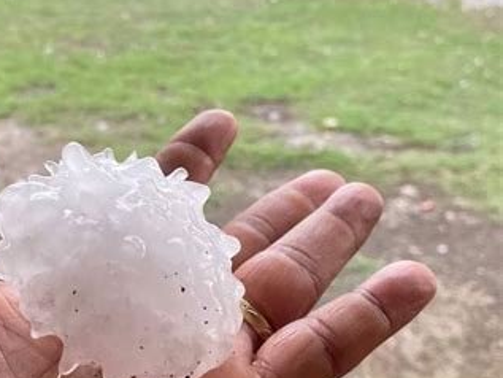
Relative to the camera, the melting ice chunk sits at a depth of 37 centimeters.
From the viewpoint of this photo, the spot at pixel (178, 280) is 37 centimeters away.
In this image, the depth of the spot at pixel (113, 320) is roughly 37 centimeters.
The camera sees the spot at pixel (18, 342) at a depth of 41 centimeters.
